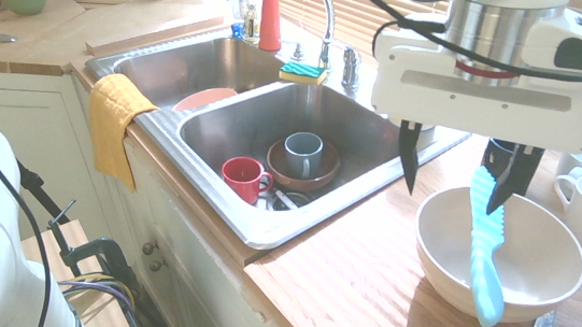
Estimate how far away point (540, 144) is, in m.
0.374
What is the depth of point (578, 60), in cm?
31.3
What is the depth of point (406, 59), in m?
0.385
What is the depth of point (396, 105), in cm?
41.3
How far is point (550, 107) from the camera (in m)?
0.352
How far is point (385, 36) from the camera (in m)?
0.397
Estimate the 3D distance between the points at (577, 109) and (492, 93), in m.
0.065
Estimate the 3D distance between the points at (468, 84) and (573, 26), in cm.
8.6
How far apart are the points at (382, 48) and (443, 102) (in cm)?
7.7
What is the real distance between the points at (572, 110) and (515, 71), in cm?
5.7
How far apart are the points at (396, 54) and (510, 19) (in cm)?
10.1
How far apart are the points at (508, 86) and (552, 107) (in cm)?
3.8
